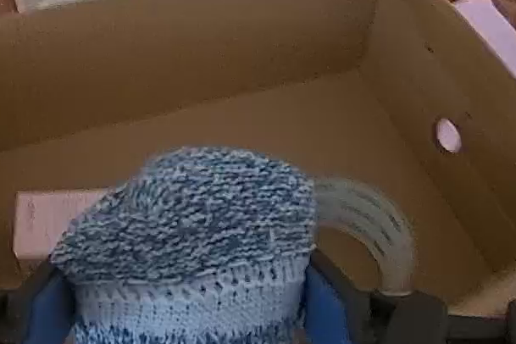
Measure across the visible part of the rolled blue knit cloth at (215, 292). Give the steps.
Actual size ~ 4.7 cm
Endpoints: (71, 289), (303, 294)
Size in pixels = sqrt((303 - 71)**2 + (294 - 289)**2) = 232 px
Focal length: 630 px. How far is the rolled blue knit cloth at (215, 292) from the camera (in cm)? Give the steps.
Depth = focal length * actual size / size in pixels = 630 * 4.7 / 232 = 12.8 cm
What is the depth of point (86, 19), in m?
0.334
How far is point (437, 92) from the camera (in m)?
0.367
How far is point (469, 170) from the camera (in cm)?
35.2
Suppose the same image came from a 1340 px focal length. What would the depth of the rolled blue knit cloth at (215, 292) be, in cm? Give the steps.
Depth = focal length * actual size / size in pixels = 1340 * 4.7 / 232 = 27.1 cm
